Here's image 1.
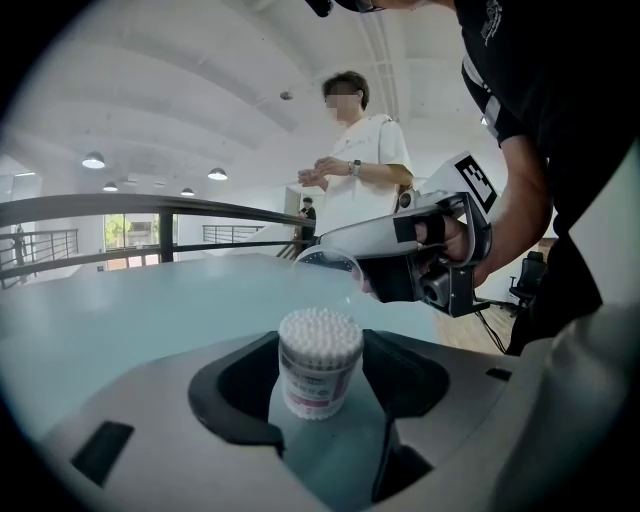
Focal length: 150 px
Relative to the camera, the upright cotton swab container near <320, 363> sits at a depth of 0.2 feet.
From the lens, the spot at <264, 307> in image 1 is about 0.9 feet away.
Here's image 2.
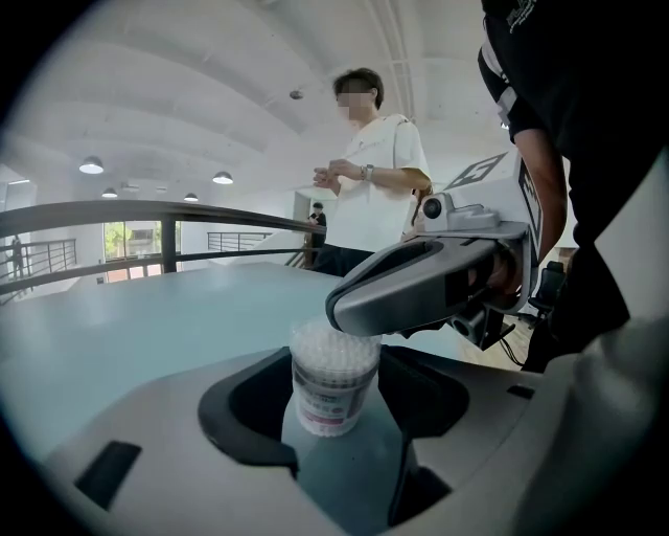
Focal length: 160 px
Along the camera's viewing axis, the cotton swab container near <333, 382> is 0.2 feet out.
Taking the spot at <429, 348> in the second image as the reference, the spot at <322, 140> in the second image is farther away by 10.2 feet.
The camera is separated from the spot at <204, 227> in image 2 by 18.4 feet.
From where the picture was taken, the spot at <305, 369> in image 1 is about 0.2 feet away.
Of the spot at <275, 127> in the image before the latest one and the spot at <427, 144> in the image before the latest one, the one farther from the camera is the spot at <275, 127> in the image before the latest one.
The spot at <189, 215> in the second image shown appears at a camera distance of 1.8 feet.
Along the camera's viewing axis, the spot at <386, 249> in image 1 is 0.3 feet out.
